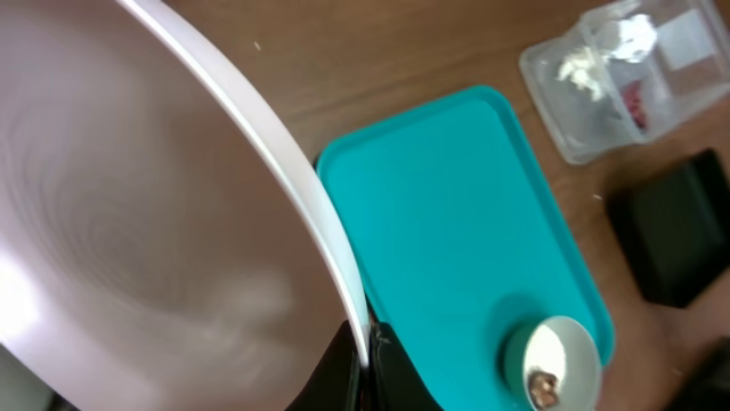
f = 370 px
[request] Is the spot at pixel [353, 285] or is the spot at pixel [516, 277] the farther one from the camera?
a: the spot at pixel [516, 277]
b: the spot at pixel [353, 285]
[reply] a
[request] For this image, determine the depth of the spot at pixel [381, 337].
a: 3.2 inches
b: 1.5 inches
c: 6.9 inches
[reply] a
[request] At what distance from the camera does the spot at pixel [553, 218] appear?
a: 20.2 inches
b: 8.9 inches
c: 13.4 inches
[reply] a
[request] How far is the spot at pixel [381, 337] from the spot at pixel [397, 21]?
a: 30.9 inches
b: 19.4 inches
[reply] b
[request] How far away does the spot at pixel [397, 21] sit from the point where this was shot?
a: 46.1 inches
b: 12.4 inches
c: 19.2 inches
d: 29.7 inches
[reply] c
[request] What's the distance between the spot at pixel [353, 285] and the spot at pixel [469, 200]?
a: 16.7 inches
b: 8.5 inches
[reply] a
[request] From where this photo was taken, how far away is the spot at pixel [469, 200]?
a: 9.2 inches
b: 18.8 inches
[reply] b
